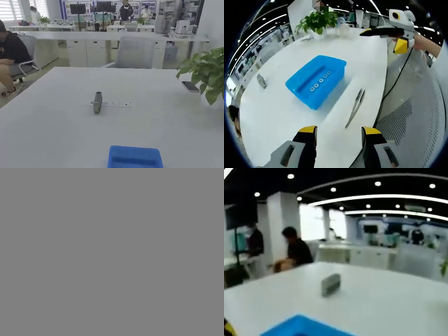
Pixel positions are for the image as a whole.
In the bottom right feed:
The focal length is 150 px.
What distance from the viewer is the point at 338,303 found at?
0.531 metres

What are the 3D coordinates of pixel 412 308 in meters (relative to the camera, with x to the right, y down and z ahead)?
(0.299, 0.183, 0.503)

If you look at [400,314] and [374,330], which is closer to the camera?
[374,330]

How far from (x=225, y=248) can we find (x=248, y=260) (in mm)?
2112

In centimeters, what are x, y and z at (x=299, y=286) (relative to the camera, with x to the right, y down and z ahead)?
(-17.8, 16.7, 72.2)

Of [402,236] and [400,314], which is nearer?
[400,314]

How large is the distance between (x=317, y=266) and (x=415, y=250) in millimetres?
1027

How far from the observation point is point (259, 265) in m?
2.308

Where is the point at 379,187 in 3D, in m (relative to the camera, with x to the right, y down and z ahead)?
(1.304, -1.951, 4.129)

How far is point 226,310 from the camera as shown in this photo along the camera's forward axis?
0.442 metres

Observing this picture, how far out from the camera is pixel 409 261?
1494mm

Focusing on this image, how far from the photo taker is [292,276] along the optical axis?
92.2 cm

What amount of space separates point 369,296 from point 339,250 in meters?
2.814

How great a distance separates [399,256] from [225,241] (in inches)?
160.61

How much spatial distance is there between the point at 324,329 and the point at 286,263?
1.861 m

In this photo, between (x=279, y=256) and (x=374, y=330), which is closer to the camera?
(x=374, y=330)

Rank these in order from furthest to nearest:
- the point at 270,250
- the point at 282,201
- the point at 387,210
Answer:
the point at 387,210 → the point at 270,250 → the point at 282,201

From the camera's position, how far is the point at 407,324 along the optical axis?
391mm

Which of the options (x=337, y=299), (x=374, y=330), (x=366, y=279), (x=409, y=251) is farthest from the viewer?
(x=409, y=251)

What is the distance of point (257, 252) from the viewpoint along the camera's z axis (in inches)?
91.66

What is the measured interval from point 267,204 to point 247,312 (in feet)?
13.985

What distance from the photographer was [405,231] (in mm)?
4794

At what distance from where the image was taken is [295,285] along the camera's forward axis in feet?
2.435
